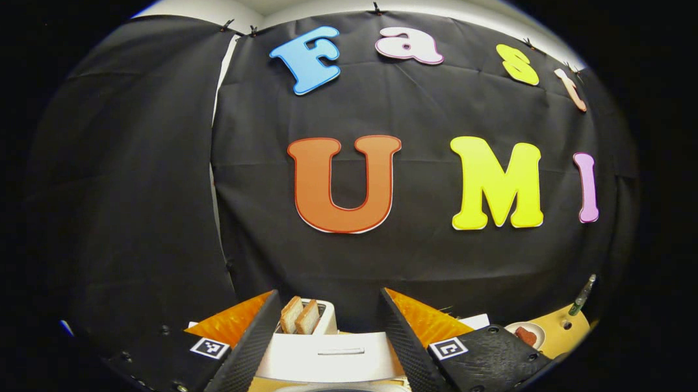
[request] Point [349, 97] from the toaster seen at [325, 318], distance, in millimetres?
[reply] 651
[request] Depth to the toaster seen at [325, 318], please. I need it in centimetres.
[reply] 37.0
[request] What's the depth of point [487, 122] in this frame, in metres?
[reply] 0.488
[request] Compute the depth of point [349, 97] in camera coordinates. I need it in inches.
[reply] 21.3
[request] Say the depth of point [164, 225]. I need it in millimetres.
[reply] 395
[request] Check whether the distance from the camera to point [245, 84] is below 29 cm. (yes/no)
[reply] no
